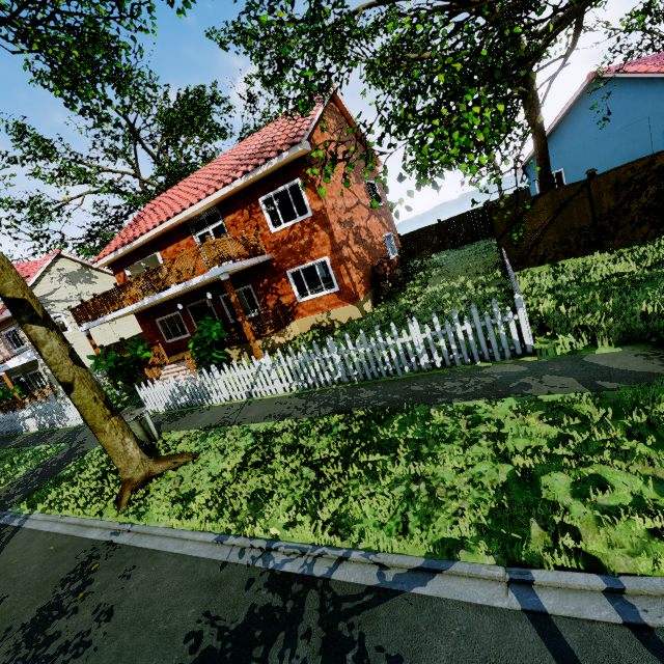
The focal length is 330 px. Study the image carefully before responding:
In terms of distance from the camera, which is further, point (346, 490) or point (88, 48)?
point (88, 48)

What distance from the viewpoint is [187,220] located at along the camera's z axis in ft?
48.9

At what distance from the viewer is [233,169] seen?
1339 centimetres

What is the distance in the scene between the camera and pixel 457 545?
133 inches

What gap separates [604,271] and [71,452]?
1635cm

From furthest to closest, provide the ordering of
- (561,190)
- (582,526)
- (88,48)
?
(561,190)
(88,48)
(582,526)

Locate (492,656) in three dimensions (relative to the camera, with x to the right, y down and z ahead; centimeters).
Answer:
(119, 242, 247)

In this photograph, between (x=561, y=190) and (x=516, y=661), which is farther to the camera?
(x=561, y=190)

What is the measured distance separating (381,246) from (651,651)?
16.8m

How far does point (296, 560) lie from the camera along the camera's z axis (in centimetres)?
391

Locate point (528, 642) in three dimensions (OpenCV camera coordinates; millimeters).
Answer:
(1468, 2320, 2479)

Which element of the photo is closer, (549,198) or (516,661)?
(516,661)

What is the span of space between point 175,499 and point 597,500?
6.18m

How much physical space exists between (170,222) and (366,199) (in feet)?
31.0

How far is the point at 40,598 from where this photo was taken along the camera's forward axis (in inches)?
190

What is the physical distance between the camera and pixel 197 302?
1639 centimetres

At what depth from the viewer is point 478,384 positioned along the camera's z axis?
19.4 feet

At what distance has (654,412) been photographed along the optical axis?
3881mm

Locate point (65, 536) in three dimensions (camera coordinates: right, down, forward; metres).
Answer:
(-4.99, 3.85, 6.23)

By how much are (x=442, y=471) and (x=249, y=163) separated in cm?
1250

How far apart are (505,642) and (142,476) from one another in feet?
22.1

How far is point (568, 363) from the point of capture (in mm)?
5629

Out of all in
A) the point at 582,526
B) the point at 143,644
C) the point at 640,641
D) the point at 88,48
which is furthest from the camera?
the point at 88,48
